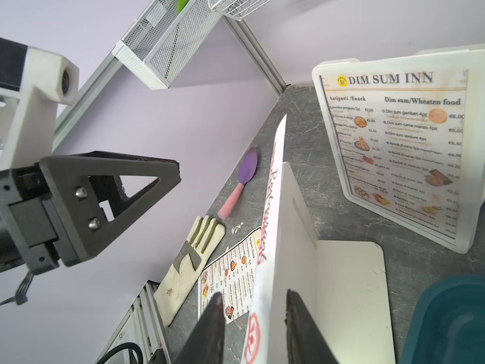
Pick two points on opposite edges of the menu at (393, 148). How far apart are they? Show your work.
Actual size ≈ 13.5 cm
Edges: (336, 144), (461, 153)
Size in the image = √((461 − 336)² + (153 − 144)²) = 125 px
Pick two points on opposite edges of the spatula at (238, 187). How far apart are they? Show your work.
Actual size ≈ 20.5 cm
Edges: (224, 220), (255, 149)
Size in the image = √((255 − 224)² + (220 − 149)²) = 77 px
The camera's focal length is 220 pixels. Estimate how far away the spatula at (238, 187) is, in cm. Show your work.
Distance from the camera = focal length × actual size ÷ size in the image = 220 × 20.5 ÷ 77 = 58.6 cm
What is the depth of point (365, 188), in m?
0.323
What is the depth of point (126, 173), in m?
0.153
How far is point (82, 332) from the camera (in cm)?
59.5
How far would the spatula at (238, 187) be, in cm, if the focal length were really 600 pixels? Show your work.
Distance from the camera = focal length × actual size ÷ size in the image = 600 × 20.5 ÷ 77 = 159.7 cm
